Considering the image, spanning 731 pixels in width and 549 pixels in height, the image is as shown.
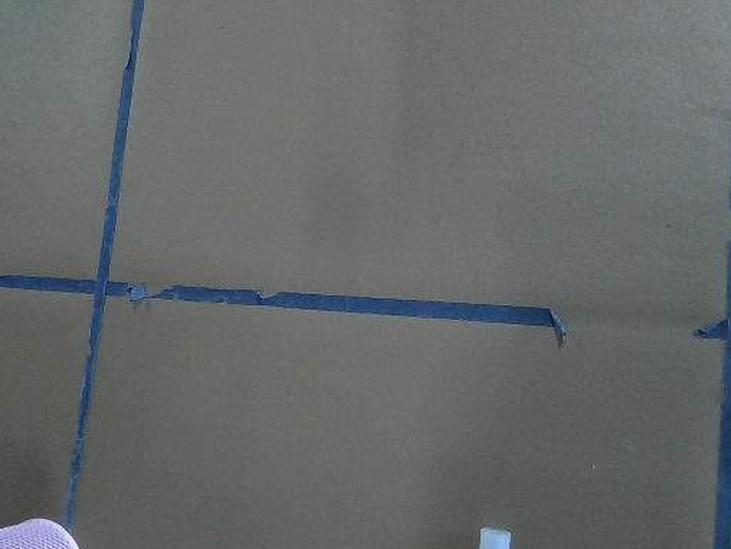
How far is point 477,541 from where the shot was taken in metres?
0.359

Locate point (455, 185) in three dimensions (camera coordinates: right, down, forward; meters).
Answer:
(0.053, -0.053, 0.393)

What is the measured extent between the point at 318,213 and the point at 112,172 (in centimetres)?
16.7

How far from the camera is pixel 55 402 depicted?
46.7cm

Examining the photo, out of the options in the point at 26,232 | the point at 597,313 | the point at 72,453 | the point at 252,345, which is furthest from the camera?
the point at 26,232

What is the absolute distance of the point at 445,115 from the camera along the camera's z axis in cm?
40.2

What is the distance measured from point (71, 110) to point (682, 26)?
417mm

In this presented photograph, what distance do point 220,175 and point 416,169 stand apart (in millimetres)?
136

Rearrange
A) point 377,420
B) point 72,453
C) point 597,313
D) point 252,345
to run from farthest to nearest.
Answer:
point 72,453, point 252,345, point 377,420, point 597,313

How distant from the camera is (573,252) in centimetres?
36.5

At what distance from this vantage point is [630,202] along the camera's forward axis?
1.177 feet

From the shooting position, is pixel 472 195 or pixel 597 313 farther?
pixel 472 195

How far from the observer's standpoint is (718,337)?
1.099ft

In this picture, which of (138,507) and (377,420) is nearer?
(377,420)

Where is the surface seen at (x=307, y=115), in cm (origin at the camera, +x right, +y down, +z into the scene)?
(-3.8, -10.3, 43.3)

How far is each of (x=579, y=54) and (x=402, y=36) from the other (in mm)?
108

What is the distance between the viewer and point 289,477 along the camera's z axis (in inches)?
15.73

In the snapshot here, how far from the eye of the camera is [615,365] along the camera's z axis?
1.145ft

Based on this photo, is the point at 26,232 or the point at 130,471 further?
the point at 26,232

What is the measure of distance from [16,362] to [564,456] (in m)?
0.386

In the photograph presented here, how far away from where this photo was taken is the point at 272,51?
1.476 ft

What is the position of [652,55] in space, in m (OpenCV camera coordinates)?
(0.157, -0.120, 0.367)

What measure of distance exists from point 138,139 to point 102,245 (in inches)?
3.15
